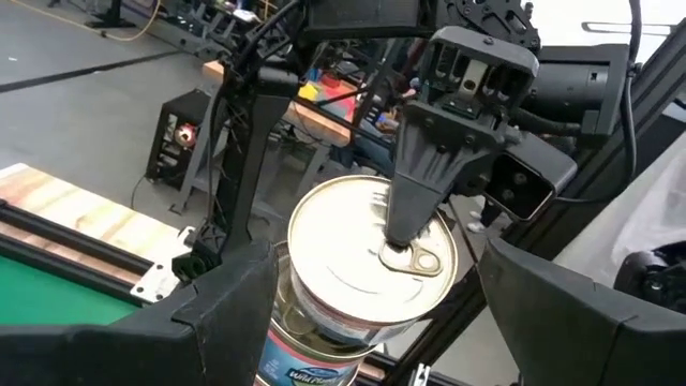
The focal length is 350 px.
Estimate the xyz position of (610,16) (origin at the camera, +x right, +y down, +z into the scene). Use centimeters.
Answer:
(271.3, -184.7, 352.4)

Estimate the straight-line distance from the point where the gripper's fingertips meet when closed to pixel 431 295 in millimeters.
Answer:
80

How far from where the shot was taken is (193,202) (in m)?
2.054

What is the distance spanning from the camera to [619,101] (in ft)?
0.782

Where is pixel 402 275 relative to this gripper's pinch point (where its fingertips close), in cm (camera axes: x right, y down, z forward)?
(1.9, 2.1, 6.9)

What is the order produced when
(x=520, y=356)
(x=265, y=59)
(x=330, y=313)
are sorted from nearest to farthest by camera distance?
(x=520, y=356), (x=330, y=313), (x=265, y=59)

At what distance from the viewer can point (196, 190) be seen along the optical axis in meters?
2.087

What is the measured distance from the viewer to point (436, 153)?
0.211 meters

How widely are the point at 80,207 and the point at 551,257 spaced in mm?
755

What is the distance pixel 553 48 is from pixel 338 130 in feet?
4.828

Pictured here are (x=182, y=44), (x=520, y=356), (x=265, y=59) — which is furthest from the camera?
(x=182, y=44)

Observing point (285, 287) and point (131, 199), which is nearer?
point (285, 287)

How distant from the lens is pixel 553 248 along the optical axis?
1.392 ft

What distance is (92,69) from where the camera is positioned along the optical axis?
2.822 meters

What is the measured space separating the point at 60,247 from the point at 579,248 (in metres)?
2.922

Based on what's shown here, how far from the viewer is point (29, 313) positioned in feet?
1.463

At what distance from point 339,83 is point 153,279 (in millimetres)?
1891

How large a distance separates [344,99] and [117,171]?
4.532 feet

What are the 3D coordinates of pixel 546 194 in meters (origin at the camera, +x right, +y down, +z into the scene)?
(0.136, -0.001, 0.235)

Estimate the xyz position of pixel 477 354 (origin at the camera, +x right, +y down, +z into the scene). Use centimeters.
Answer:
(82.9, 100.0, 217.9)

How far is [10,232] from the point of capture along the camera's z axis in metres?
0.507

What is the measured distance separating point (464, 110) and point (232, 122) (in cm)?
31.2

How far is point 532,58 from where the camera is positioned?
0.177m

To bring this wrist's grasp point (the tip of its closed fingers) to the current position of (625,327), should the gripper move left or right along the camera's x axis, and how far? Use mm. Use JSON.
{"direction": "right", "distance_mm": 36}

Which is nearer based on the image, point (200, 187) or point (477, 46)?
point (477, 46)

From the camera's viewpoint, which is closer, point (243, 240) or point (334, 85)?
point (243, 240)

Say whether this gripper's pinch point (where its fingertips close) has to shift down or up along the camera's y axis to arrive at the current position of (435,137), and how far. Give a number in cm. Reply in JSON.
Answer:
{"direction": "up", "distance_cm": 5.4}
